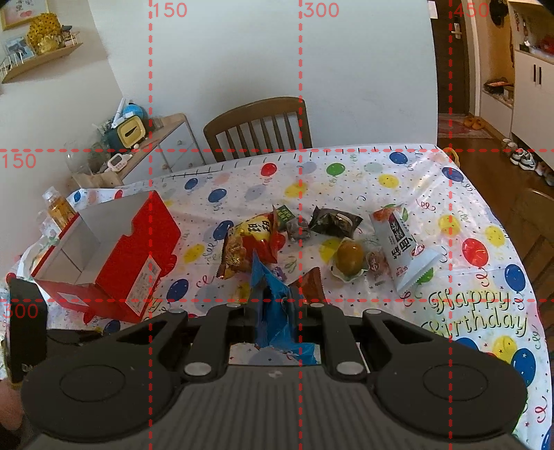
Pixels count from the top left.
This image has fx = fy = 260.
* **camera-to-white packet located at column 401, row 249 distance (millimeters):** 287
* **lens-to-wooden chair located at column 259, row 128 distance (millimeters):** 1104
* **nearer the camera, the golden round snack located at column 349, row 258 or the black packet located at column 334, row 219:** golden round snack
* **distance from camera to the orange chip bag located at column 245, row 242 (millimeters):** 342
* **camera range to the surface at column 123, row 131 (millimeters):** 994
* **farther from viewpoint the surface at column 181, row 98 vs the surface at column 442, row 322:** surface at column 181, row 98
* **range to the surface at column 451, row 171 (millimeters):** 421
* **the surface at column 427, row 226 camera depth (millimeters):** 345
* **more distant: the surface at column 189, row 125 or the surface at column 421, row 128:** surface at column 189, row 125
